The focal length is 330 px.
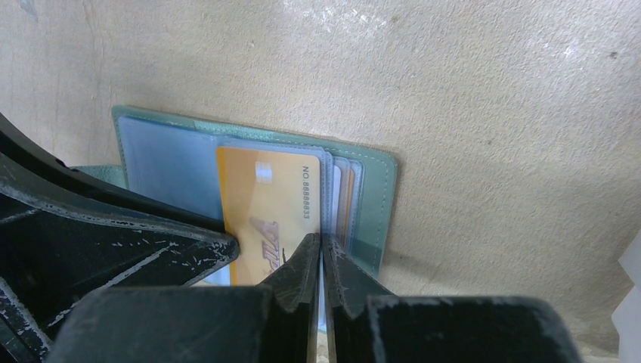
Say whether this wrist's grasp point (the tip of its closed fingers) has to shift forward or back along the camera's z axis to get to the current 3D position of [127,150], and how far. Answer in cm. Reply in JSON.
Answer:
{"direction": "forward", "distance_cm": 4.2}

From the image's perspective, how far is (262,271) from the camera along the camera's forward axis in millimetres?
175

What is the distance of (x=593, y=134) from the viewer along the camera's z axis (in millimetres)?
107

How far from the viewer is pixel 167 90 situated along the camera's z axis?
0.549 ft

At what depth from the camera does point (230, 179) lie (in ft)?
0.533

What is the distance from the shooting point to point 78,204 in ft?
0.388

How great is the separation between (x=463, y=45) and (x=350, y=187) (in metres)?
0.069

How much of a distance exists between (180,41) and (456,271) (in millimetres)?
165

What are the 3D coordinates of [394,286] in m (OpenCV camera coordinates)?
(0.033, 0.048, 0.157)

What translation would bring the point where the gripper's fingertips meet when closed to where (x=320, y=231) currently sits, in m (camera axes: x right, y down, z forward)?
(-0.001, -0.005, 0.007)

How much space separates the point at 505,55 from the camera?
0.356ft

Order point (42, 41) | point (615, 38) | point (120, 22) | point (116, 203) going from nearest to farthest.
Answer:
1. point (615, 38)
2. point (116, 203)
3. point (120, 22)
4. point (42, 41)

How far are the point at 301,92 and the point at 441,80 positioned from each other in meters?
0.057

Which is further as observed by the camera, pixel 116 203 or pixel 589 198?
pixel 116 203

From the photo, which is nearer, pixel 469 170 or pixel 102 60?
pixel 469 170

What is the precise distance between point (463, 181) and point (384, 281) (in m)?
0.062

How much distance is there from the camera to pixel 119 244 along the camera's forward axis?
0.131 metres

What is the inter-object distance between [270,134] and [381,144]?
0.170ft

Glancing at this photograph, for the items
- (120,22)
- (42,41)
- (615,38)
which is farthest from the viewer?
(42,41)

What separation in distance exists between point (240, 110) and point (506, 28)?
112 mm

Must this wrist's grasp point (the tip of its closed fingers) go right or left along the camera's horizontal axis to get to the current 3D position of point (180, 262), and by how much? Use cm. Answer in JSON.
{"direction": "left", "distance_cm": 6.6}

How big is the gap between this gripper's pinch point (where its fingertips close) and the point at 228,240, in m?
0.050

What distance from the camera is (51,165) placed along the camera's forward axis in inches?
5.07

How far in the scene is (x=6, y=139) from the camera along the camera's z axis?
0.389 feet

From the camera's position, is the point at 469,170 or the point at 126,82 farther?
the point at 126,82

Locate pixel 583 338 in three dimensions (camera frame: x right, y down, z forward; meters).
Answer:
(0.104, 0.062, 0.131)

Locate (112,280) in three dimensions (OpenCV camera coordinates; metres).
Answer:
(-0.088, 0.039, 0.134)
